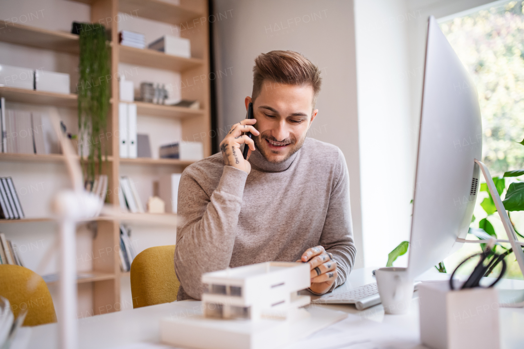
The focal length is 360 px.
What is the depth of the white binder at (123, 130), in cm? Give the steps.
Edges: (123, 102), (123, 157)
True size: about 36.7 cm
Size in the image = 157 - 102 = 55 px
Distance = focal length * true size / size in the image = 360 * 36.7 / 55 = 240.2 cm
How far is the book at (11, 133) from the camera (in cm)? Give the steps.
Edges: (10, 109), (12, 152)
True size: about 24.3 cm
Size in the image = sqrt((12 - 10)^2 + (152 - 109)^2) = 43 px
Distance = focal length * true size / size in the image = 360 * 24.3 / 43 = 203.4 cm
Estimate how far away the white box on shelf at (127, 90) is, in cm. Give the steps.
Edges: (123, 75), (124, 100)
True size: about 17.4 cm
Size in the image = sqrt((124 - 123)^2 + (100 - 75)^2) = 25 px
Distance = focal length * true size / size in the image = 360 * 17.4 / 25 = 250.6 cm
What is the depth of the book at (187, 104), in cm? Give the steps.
Edges: (172, 105), (199, 107)
True size: about 20.5 cm
Size in the image = sqrt((199 - 172)^2 + (107 - 105)^2) = 27 px
Distance = focal length * true size / size in the image = 360 * 20.5 / 27 = 273.3 cm
